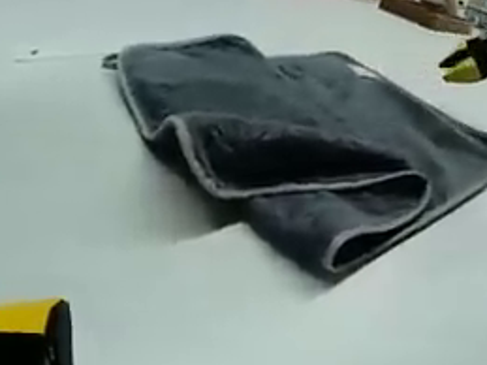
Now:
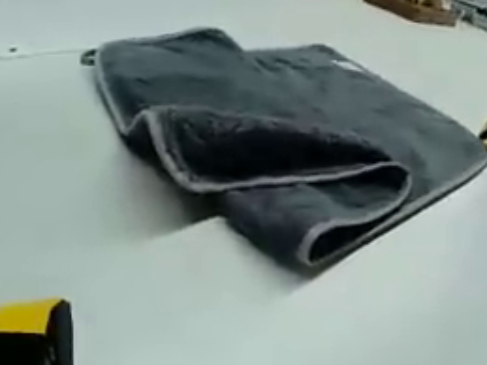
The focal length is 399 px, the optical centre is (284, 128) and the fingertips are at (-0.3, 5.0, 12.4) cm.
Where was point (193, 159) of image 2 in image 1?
[220, 166]
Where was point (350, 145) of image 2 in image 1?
[373, 154]
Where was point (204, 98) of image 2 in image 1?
[229, 105]
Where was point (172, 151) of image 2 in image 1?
[200, 157]
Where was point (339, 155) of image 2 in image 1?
[361, 163]
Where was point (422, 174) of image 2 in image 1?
[440, 182]
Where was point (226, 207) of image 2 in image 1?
[250, 214]
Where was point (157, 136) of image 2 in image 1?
[185, 142]
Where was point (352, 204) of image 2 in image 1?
[373, 211]
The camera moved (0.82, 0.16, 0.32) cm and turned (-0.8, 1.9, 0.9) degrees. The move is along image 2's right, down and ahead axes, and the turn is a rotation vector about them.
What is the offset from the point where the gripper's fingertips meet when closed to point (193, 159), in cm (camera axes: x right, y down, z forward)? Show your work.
Same point in image 1: (220, 166)
Lens distortion: too large to triangulate
Depth by eye ≈ 24.5 cm
Right of the camera = (x − centre x) × depth ÷ focal length = (193 − 284) × 24.5 ÷ 399 = -5.6 cm
Down from the camera = (y − centre y) × depth ÷ focal length = (159 − 128) × 24.5 ÷ 399 = 1.9 cm
Offset = (right, down, depth) − fingertips = (-5.6, 1.9, 24.5) − (-0.3, 5.0, 12.4) = (-5.3, -3.1, 12.1) cm
Would closing now pinch that exact spot? no
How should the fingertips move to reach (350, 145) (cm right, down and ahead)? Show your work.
Same point in image 1: (373, 154)
Lens distortion: small
With the camera's turn undone = (373, 154) rotated by (0.8, -1.9, -0.9) degrees = (359, 147)
Parallax in x = 359 − 350 = 9 px, too small to triangulate
Depth by eye ≈ 31.0 cm
Right of the camera = (x − centre x) × depth ÷ focal length = (350 − 284) × 31.0 ÷ 399 = 5.1 cm
Down from the camera = (y − centre y) × depth ÷ focal length = (145 − 128) × 31.0 ÷ 399 = 1.3 cm
Offset = (right, down, depth) − fingertips = (5.1, 1.3, 31.0) − (-0.3, 5.0, 12.4) = (5.4, -3.7, 18.6) cm
Would closing now pinch that exact spot? no
